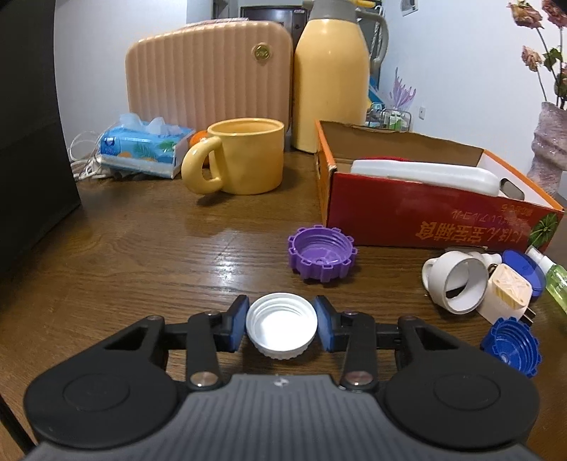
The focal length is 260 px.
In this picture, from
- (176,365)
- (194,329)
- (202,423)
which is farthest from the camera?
(176,365)

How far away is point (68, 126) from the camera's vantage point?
235.6 centimetres

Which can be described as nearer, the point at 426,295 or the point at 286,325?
the point at 286,325

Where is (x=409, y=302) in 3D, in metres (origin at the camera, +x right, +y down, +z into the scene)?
(0.098, 0.051, 0.185)

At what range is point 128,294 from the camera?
0.602 feet

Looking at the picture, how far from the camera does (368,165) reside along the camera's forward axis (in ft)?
0.94

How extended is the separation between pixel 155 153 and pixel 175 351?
29.1 centimetres

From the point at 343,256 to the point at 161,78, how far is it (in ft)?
1.39

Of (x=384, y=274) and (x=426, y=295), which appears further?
(x=384, y=274)

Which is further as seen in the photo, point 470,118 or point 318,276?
point 470,118

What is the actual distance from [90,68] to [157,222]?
3297 mm

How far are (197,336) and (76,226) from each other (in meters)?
0.29

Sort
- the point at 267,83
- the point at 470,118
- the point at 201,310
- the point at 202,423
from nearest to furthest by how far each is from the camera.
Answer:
the point at 202,423
the point at 201,310
the point at 267,83
the point at 470,118

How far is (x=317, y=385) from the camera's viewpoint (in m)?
0.06

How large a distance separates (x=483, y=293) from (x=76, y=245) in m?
0.39

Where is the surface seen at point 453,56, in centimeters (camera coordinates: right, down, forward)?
(100.2, -105.3, 103.5)

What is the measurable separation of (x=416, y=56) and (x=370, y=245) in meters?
2.12

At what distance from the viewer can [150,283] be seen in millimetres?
195

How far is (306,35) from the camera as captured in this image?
35.7cm

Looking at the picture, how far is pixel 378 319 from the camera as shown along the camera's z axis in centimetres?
17.3

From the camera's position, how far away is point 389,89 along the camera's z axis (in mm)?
2170

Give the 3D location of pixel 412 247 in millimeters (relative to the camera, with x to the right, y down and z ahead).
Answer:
(128, 11, 239)

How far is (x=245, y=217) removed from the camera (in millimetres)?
277
